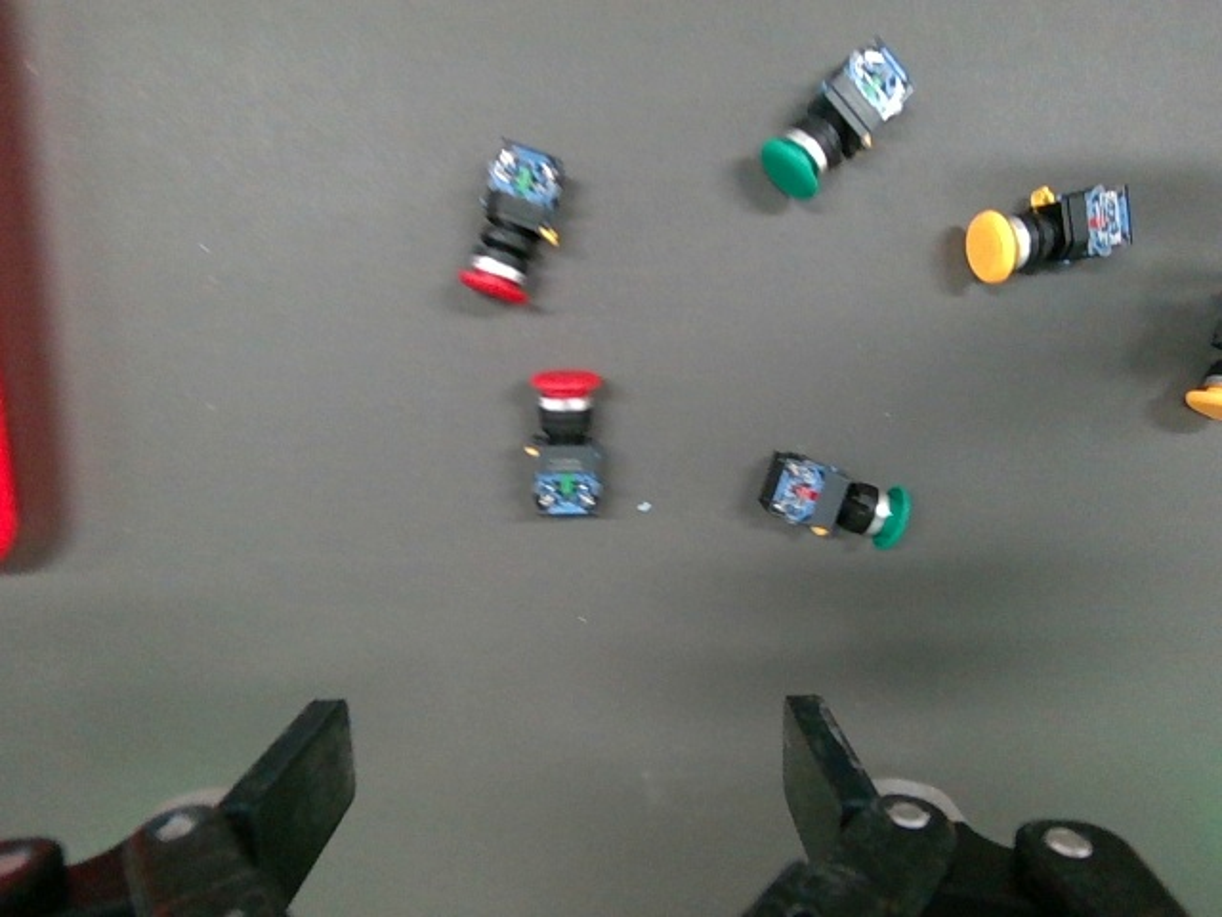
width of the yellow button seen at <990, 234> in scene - 2.7 centimeters
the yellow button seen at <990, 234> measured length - 3.8 centimeters
